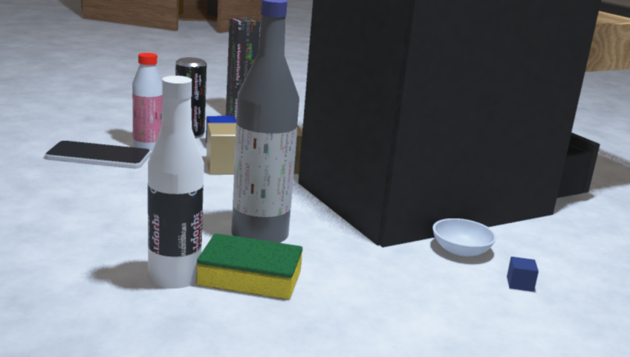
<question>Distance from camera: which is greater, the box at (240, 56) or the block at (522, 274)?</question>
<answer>box</answer>
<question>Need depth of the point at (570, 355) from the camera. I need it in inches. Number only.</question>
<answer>29.7</answer>
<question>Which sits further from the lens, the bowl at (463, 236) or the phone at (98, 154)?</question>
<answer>phone</answer>
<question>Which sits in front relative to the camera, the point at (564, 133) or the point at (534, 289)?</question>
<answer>point at (534, 289)</answer>
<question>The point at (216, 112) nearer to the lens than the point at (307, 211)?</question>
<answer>no</answer>
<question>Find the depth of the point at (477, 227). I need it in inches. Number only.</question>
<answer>38.7</answer>
